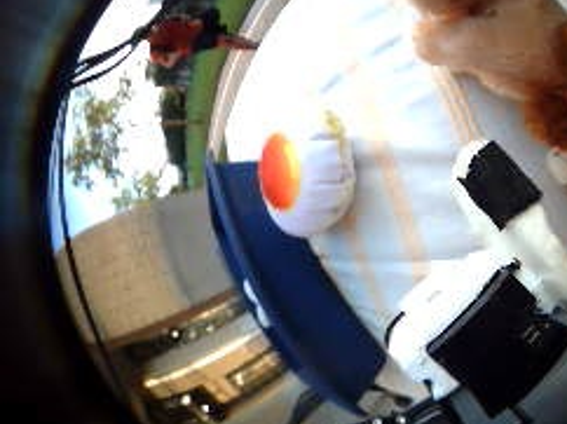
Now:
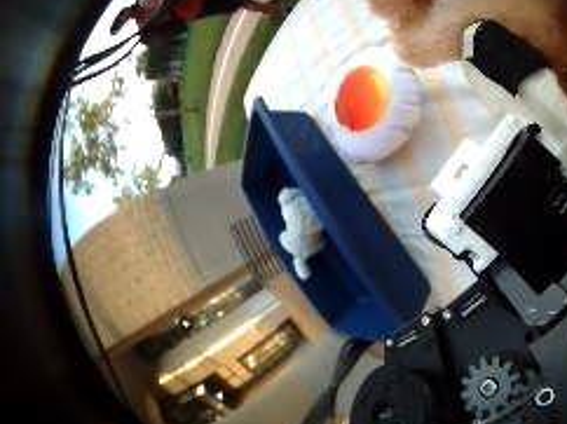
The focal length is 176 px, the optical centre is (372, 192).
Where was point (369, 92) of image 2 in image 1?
[281, 169]
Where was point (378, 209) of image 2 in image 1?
[329, 274]
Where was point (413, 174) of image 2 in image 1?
[357, 248]
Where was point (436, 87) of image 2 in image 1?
[379, 150]
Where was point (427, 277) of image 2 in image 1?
[380, 344]
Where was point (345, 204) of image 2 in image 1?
[287, 273]
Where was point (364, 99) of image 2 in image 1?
[277, 176]
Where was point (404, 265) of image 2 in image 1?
[352, 337]
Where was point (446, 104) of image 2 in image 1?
[390, 171]
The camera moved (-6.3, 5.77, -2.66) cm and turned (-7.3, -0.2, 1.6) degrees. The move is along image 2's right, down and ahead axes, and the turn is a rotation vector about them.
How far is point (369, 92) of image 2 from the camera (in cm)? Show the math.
In image 1: (281, 169)
Lens distortion: too large to triangulate
Estimated depth ≈ 14.3 cm
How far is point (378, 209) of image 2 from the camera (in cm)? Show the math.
In image 1: (329, 274)
Lens distortion: too large to triangulate
Estimated depth ≈ 26.1 cm
